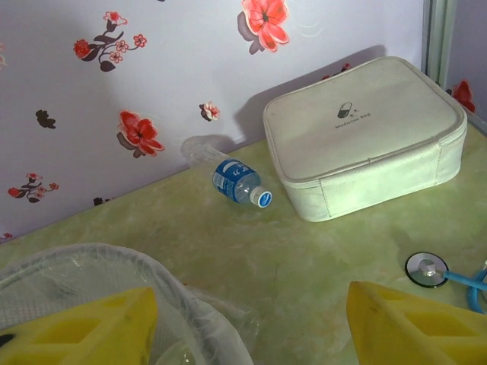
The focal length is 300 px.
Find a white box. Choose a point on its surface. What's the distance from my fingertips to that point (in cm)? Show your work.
Where the fingertips would meet: at (251, 299), depth: about 9.3 cm
White box: at (369, 136), depth: about 40.6 cm
Forward = object depth - fingertip depth = 40.6 - 9.3 = 31.3 cm
Right of the fingertips: about 16.8 cm
Down from the fingertips: about -10.1 cm
Distance = sqrt(forward^2 + right^2 + down^2) = sqrt(31.3^2 + 16.8^2 + (-10.1)^2) = 36.9 cm
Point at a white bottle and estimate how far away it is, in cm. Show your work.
Position in the image: (236, 180)
Edge pixels: (219, 191), (238, 160)
Apparent size = sqrt((238 - 219)^2 + (191 - 160)^2) = 36 px
Real size: about 6.3 cm
Distance from the camera = focal length * real size / apparent size = 300 * 6.3 / 36 = 52.5 cm
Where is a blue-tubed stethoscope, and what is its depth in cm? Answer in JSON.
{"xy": [427, 270], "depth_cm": 35.4}
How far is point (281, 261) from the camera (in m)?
0.439
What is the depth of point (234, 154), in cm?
63.9
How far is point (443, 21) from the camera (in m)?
0.509
